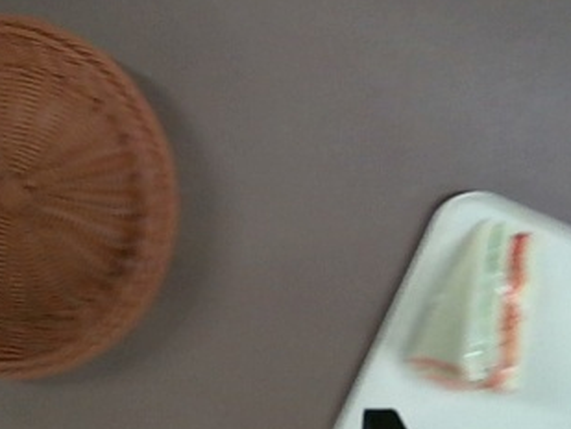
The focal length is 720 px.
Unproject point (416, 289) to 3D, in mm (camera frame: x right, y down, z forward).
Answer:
(110, 63, 617)

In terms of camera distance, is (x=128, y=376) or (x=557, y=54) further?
(x=128, y=376)

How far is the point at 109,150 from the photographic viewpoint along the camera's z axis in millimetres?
593

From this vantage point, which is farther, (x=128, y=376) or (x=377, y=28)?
(x=128, y=376)

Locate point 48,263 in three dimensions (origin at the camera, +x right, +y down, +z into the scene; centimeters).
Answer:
(-20.4, 4.2, 60.9)

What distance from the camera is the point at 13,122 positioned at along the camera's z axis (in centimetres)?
59.1

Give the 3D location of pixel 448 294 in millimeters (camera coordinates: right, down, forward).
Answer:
(136, 67, 614)

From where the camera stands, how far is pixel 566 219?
1.995 ft

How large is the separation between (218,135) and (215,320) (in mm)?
161

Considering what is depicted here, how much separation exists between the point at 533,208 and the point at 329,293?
0.183 m

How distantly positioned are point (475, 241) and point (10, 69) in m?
0.414

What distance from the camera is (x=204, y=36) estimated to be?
23.29 inches

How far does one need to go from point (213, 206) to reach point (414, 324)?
0.199m

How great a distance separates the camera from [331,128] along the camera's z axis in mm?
601

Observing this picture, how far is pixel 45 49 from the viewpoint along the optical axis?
0.555 metres

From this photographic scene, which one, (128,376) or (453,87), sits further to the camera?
(128,376)

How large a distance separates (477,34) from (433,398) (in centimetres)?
30.9

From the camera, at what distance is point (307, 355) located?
631mm

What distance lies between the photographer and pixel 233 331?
629 mm

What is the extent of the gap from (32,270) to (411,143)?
1.118 ft

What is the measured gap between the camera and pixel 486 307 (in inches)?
22.75
